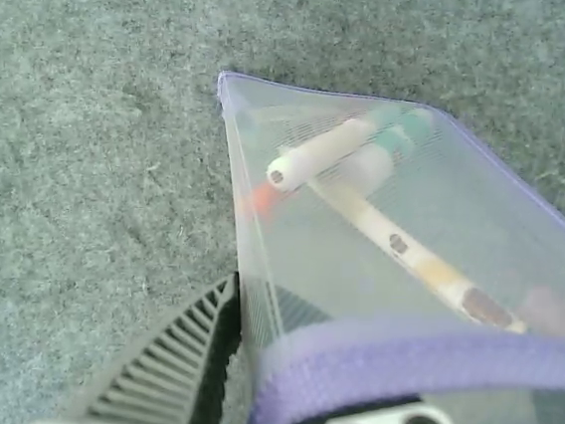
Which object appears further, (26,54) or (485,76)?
(485,76)

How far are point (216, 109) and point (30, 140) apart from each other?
0.346ft

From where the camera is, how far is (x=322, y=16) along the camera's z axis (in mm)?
266

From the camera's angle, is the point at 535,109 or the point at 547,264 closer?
the point at 547,264

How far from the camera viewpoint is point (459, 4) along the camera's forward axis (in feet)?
0.901

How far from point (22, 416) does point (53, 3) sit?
0.236 metres

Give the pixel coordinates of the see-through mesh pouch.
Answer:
(388, 244)

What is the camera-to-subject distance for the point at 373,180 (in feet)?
0.748

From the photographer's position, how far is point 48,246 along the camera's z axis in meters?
0.256

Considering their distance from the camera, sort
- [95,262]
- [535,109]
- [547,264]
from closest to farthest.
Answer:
[547,264] < [95,262] < [535,109]

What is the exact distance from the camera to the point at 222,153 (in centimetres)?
26.4

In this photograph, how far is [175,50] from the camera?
0.258 m

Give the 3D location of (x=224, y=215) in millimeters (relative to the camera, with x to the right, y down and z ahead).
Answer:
(-35, 2, 266)

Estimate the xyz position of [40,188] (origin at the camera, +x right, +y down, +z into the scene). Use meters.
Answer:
(-0.137, -0.013, 0.254)

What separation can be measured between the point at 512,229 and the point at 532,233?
14 millimetres

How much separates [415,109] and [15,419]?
0.299m

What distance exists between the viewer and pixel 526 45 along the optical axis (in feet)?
0.920

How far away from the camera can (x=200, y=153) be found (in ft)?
0.863
